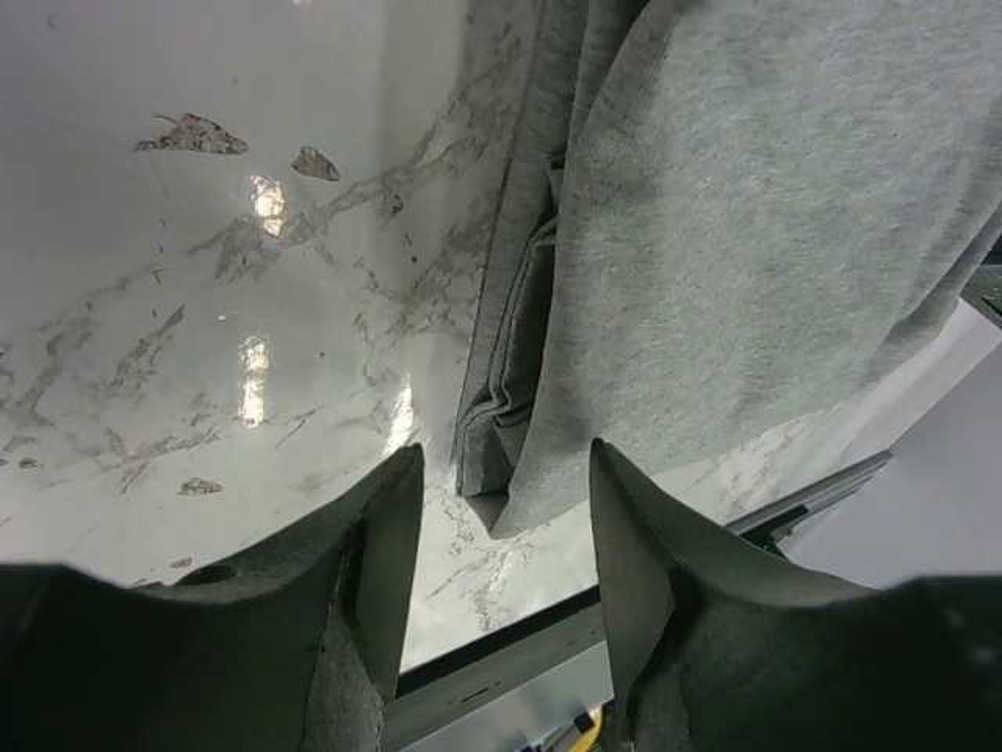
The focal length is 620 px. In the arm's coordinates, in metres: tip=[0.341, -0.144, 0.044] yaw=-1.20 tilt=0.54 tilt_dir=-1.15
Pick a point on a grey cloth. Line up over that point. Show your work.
Grey cloth: pixel (771, 220)
Where the gripper would land: (436, 362)
Gap right in the image ≈ 0.080 m
Gap up in the image ≈ 0.037 m
Image right, in the arm's axes = (cos(yaw), sin(yaw)) = (cos(-1.20), sin(-1.20)) = (0.362, -0.932)
Image up, in the arm's axes = (-sin(yaw), cos(yaw)) = (0.932, 0.362)
Move = gap right · image right + gap up · image up = 0.080 · (0.362, -0.932) + 0.037 · (0.932, 0.362) = (0.063, -0.061) m
New position = tip + move = (0.341, -0.144) + (0.063, -0.061) = (0.404, -0.205) m
Distance to move = √(0.063² + (-0.061)²) = 0.088 m
Lined up already (within 0.02 m)? 0.088 ≥ 0.02, so no
